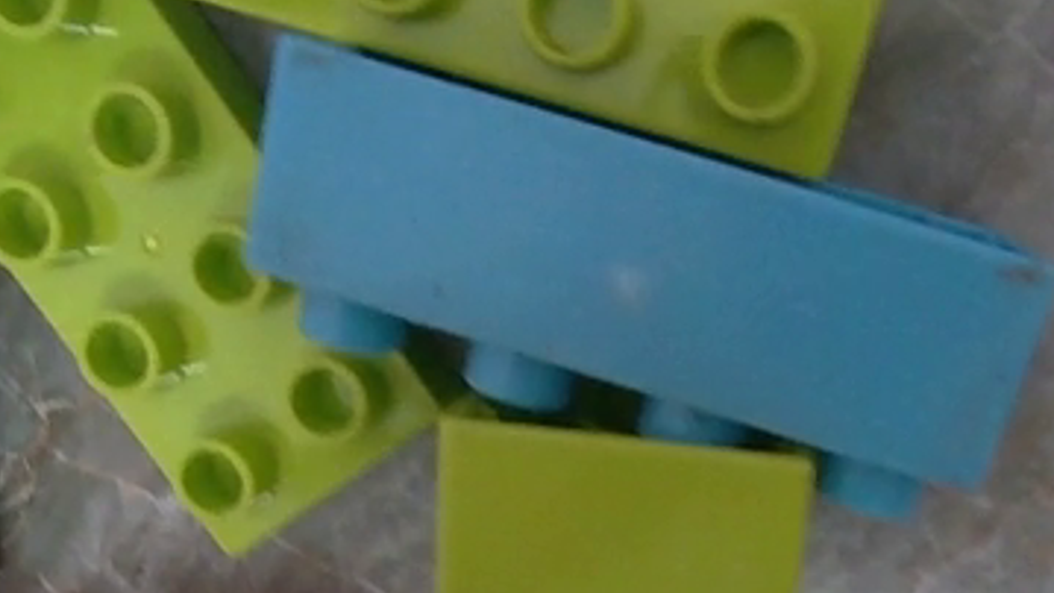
How much jaw opening does the long blue brick located at (861, 327) require (cm)? No need to be exact. Tell me briefly. -> Probably around 2 centimetres.
How long does the long blue brick located at (861, 327) measure from end to end (cm)? No need to be exact. Answer in a sentence. -> I'd say 6 centimetres.
What's the range from the camera to the yellow-green brick located at (66, 98) (cm)? No need to be exact. Answer in a sentence. -> The depth is 12 centimetres.
